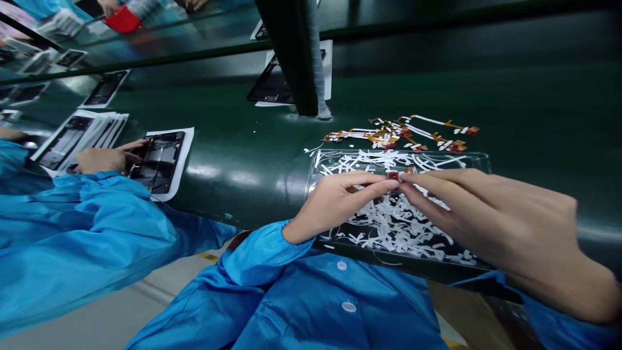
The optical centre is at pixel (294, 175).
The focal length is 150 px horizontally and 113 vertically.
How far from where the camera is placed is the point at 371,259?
0.799 ft

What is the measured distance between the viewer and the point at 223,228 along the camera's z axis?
1.824ft

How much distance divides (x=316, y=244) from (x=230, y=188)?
0.786ft

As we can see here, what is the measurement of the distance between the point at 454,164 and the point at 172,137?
0.679 meters

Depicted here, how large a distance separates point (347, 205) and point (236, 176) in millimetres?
276

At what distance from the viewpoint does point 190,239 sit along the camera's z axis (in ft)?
1.449

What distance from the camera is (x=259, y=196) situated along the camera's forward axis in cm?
32.8

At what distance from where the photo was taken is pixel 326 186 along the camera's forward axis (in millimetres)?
176

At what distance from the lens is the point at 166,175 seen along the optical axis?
1.384ft

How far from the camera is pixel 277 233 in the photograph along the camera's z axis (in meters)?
0.204

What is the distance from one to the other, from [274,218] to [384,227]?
0.654ft

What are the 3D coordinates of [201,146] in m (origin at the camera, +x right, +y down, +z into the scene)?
(-0.259, -0.108, 0.421)

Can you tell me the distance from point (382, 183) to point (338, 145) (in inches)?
6.82

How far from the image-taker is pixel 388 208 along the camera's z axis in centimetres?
25.2

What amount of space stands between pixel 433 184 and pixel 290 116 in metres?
0.334

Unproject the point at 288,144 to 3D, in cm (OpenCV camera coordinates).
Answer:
(-1.4, -9.6, 35.0)

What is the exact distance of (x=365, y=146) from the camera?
0.303 metres

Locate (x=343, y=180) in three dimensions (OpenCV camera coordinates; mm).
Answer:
(56, 8, 175)
